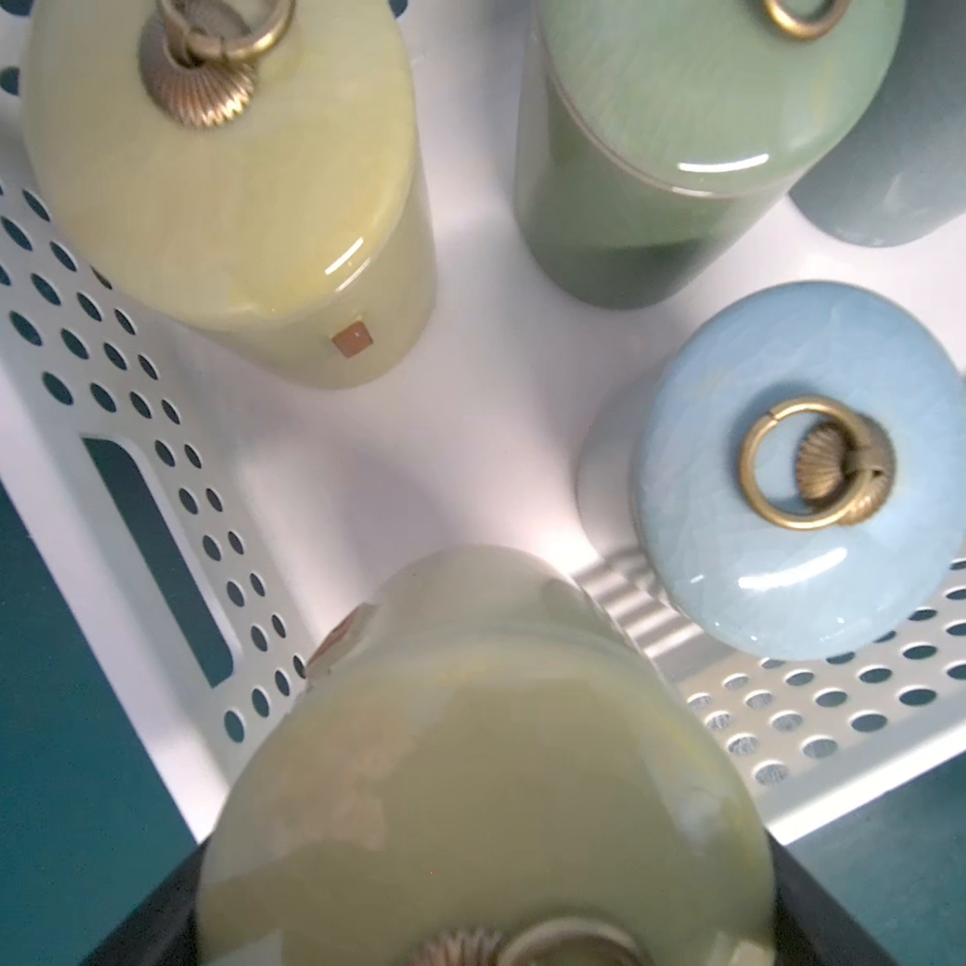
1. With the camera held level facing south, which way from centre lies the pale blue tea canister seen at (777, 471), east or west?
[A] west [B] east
[A] west
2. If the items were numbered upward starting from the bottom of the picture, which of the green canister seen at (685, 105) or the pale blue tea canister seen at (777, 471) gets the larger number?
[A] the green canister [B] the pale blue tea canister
[A] the green canister
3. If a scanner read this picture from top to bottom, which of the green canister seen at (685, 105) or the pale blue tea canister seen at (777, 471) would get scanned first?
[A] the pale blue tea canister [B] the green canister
[B] the green canister
